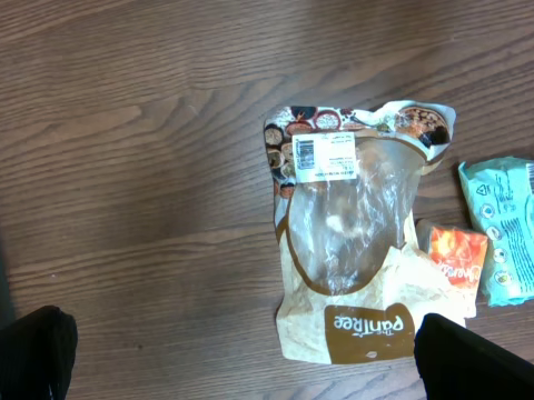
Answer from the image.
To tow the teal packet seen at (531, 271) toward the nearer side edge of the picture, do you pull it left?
No.
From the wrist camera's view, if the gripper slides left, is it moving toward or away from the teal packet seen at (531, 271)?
Away from.
